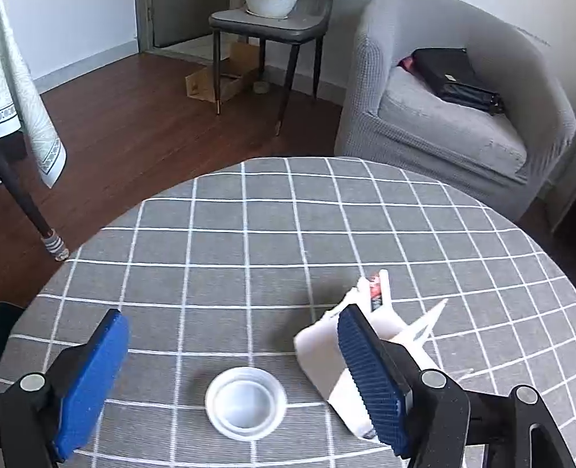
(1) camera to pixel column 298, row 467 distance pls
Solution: Approx. 0.150 m.
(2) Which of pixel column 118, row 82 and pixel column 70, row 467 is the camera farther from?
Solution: Pixel column 118, row 82.
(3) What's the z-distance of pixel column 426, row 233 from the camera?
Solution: Approx. 0.285 m.
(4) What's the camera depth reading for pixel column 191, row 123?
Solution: Approx. 1.345 m.
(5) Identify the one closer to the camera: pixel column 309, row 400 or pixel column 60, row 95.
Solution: Pixel column 309, row 400.
